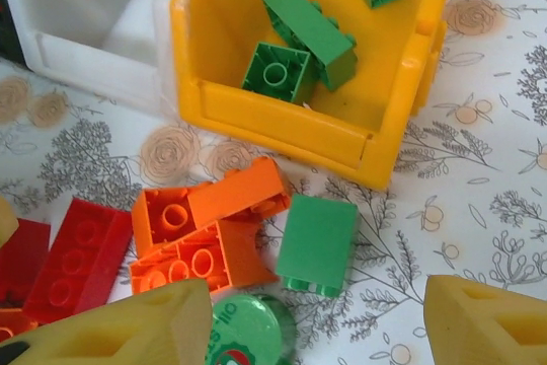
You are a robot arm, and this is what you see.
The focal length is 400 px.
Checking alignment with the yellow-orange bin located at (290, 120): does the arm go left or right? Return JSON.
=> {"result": "left"}
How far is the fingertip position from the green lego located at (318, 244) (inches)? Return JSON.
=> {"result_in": 3.5}
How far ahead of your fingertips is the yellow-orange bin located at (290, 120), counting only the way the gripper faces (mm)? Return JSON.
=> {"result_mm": 112}
